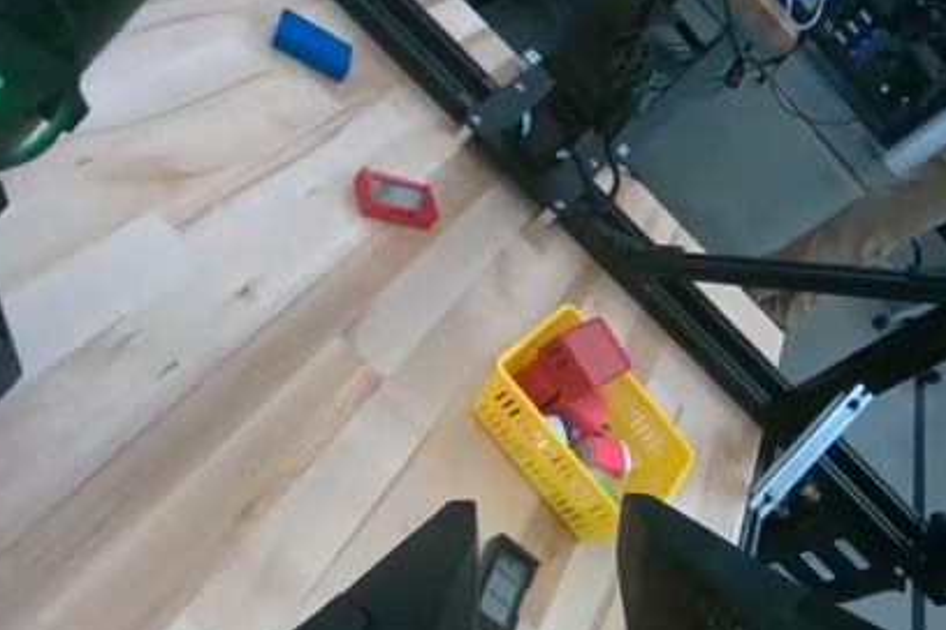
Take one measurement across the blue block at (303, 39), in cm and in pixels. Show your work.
Physical span ≈ 6.5 cm
Edges: (276, 24), (350, 66)
Apparent span = sqrt((350 - 276)^2 + (66 - 24)^2) = 85 px
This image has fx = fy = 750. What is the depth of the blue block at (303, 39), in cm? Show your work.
Depth = focal length * physical span / apparent span = 750 * 6.5 / 85 = 57.4 cm
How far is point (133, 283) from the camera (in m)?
0.43
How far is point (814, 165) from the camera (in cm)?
370.6
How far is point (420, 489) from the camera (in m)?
0.48
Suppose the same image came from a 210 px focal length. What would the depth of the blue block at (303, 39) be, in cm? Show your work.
Depth = focal length * physical span / apparent span = 210 * 6.5 / 85 = 16.1 cm
